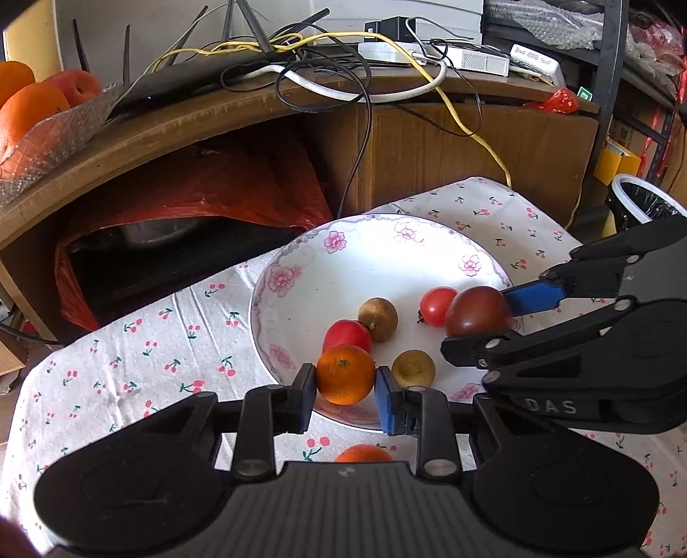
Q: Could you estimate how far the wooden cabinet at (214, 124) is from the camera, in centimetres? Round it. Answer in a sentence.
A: The depth of the wooden cabinet at (214, 124) is 21 centimetres.
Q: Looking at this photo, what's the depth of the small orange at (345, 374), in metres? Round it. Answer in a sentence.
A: From where the picture was taken, the small orange at (345, 374) is about 0.14 metres away.
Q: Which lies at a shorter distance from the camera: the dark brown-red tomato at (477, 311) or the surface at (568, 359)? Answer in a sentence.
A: Of the dark brown-red tomato at (477, 311) and the surface at (568, 359), nearest the camera position is the surface at (568, 359).
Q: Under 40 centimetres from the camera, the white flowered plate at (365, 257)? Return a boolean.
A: true
